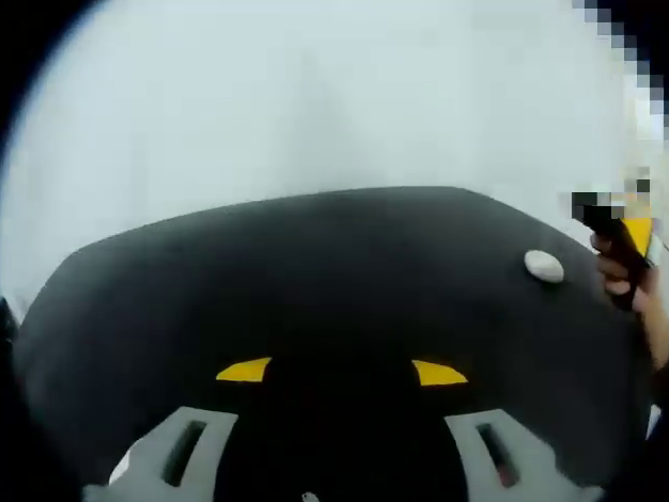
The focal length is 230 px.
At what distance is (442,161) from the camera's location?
0.582 m

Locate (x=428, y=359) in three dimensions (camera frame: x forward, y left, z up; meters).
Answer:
(0.122, -0.059, -0.068)

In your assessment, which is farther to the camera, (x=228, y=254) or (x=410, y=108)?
(x=410, y=108)

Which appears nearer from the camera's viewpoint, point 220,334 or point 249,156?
point 220,334

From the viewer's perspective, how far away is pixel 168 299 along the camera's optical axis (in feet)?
0.533

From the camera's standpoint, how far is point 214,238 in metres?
0.273

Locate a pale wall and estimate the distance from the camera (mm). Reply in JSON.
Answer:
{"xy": [314, 92], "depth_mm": 378}

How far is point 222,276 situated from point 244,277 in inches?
0.94

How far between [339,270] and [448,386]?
151mm

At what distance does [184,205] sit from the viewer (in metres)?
0.378

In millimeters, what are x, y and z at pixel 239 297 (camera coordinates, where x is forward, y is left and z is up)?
(173, 79, -38)

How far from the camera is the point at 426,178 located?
59.3cm

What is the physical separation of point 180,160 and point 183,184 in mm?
49

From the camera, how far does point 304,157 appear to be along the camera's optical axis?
0.444 m

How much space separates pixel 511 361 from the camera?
4.28 inches

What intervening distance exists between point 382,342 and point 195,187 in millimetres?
431

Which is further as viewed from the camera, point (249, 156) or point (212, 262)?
point (249, 156)

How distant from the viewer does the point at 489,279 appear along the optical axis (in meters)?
0.198
